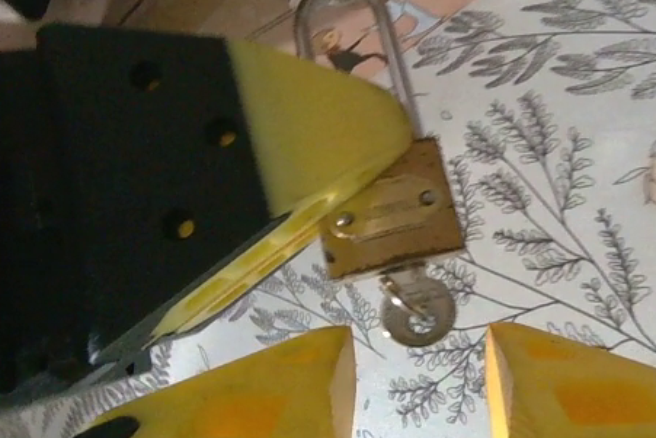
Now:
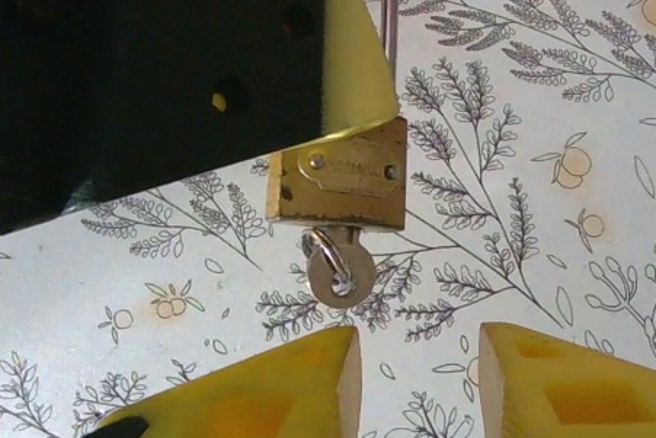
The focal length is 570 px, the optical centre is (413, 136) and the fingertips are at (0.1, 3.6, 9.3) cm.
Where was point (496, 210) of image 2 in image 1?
[588, 251]
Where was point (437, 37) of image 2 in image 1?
[483, 81]
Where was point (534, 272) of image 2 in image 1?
[651, 317]
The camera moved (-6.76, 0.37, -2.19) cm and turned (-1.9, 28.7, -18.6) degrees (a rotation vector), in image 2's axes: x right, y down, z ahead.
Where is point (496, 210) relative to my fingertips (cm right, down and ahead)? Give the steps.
In image 1: (588, 251)
Lens distortion: small
Without the rotation = (588, 251) rotated by (1.9, -28.7, 18.6) degrees = (258, 233)
Parallax in x = 258 − 496 = -238 px
Pixels from centre = 258 − 413 = -155 px
Depth = (focal length × move right − pixels from centre × move ahead) / parallax = (570 × (-6.76) − (-155) × (-2.19)) / (-238) = (-3853.2 − 339.45) / (-238) = -4192.65 / (-238) = 17.6 cm
Right of the camera = (x − centre x) × depth / focal length = (496 − 413) × 17.6 / 570 = 2.6 cm
Down from the camera = (y − centre y) × depth / focal length = (210 − 136) × 17.6 / 570 = 2.3 cm
From the fingertips = (right, down, depth) − fingertips = (2.6, 2.3, 17.6) − (0.1, 3.6, 9.3) = (2.5, -1.3, 8.3) cm
Between the fingers? no
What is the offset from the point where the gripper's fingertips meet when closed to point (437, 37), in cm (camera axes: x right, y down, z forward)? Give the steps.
In image 1: (483, 81)
Lens distortion: small
Without the rotation = (483, 81) rotated by (1.9, -28.7, 18.6) degrees = (210, 36)
Parallax in x = 210 − 437 = -227 px
Pixels from centre = 210 − 413 = -203 px
Depth = (focal length × move right − pixels from centre × move ahead) / parallax = (570 × (-6.76) − (-203) × (-2.19)) / (-227) = (-3853.2 − 444.57) / (-227) = -4297.77 / (-227) = 18.9 cm
Right of the camera = (x − centre x) × depth / focal length = (437 − 413) × 18.9 / 570 = 0.8 cm
Down from the camera = (y − centre y) × depth / focal length = (37 − 136) × 18.9 / 570 = -3.3 cm
From the fingertips = (right, down, depth) − fingertips = (0.8, -3.3, 18.9) − (0.1, 3.6, 9.3) = (0.7, -6.9, 9.6) cm
Between the fingers? no
